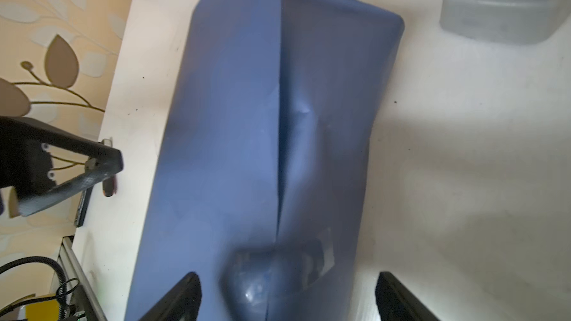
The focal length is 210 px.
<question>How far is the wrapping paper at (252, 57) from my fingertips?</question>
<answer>about 99 mm</answer>
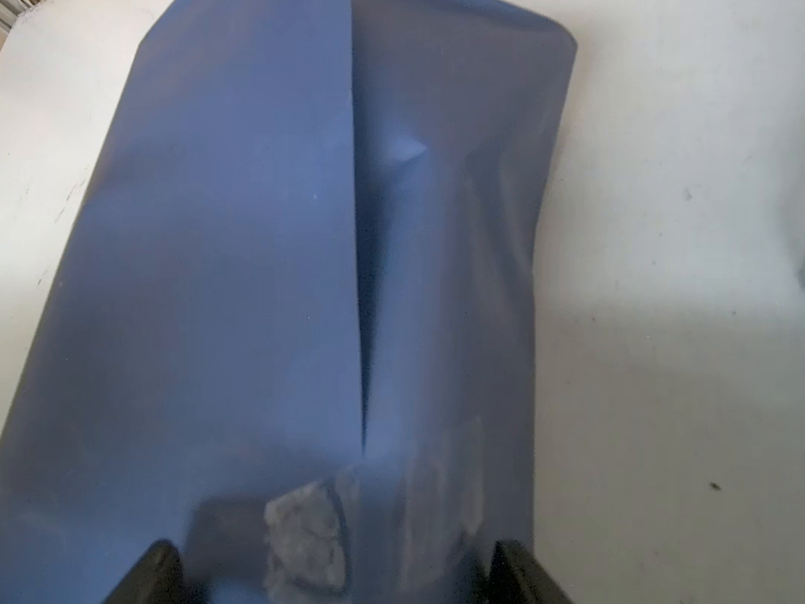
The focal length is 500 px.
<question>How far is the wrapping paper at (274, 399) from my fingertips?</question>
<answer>about 33 mm</answer>
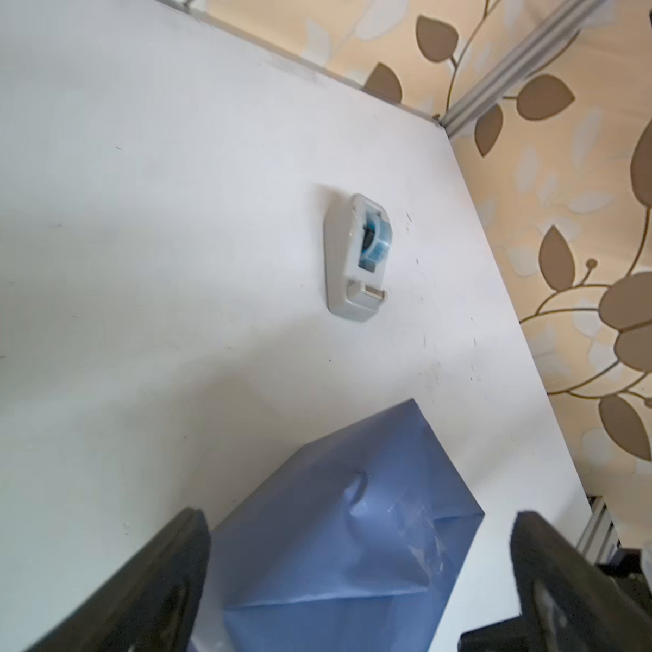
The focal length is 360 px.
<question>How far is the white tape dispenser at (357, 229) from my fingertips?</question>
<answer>about 302 mm</answer>
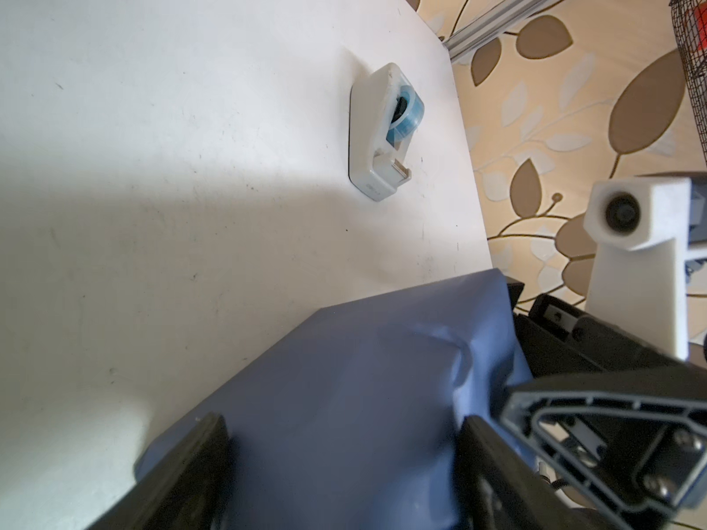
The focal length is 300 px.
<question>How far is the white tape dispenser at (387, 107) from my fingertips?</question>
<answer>about 266 mm</answer>
